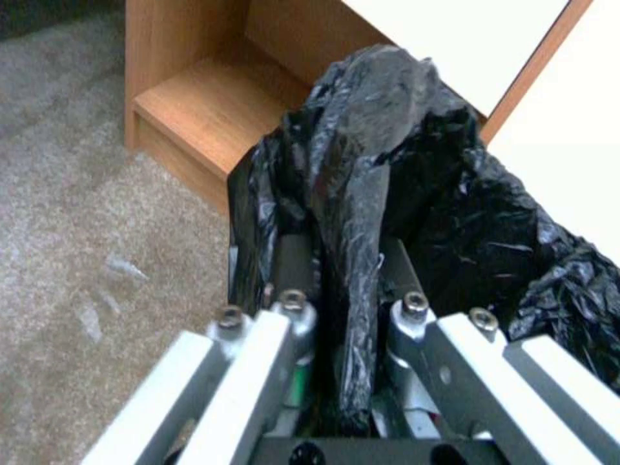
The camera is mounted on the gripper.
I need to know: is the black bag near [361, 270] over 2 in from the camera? Yes.
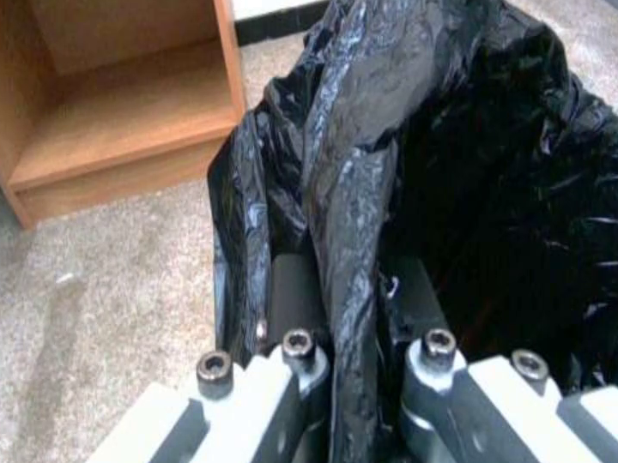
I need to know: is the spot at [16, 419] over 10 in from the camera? Yes.
